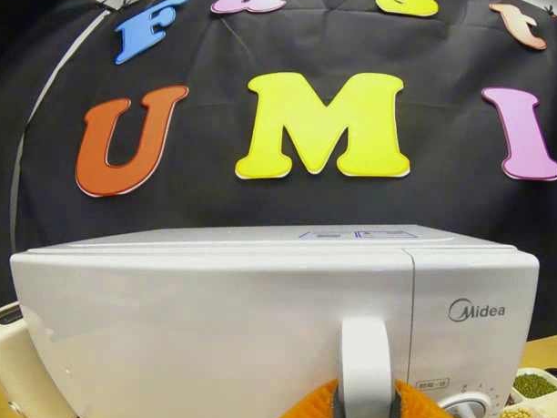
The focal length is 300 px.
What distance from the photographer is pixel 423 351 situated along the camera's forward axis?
10.5 cm

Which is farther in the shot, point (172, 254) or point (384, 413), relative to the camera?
point (172, 254)

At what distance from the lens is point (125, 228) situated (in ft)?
1.902

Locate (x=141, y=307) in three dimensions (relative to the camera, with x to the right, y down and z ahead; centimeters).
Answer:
(-7.8, 5.3, 13.8)

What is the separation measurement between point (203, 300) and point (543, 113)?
822 millimetres

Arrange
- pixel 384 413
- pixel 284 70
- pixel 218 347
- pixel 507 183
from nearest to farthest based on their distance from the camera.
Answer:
1. pixel 384 413
2. pixel 218 347
3. pixel 507 183
4. pixel 284 70

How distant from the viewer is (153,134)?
0.607m

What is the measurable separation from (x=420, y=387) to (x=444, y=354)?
2.4 centimetres

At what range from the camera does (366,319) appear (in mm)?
113

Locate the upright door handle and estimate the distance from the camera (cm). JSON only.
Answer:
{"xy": [365, 364], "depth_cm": 9.3}

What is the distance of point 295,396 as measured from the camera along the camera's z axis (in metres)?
0.117

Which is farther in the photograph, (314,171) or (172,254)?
(314,171)

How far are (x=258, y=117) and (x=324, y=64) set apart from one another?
0.686ft

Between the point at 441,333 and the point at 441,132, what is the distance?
21.69 inches

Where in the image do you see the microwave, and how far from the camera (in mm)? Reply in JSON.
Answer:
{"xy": [207, 337], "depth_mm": 128}

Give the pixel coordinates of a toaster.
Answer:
[12, 364]

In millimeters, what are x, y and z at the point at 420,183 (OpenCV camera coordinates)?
(267, -64, 514)

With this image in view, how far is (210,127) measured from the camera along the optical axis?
0.599m

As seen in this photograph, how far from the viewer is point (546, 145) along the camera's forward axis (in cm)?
45.9

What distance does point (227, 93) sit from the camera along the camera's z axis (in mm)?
608
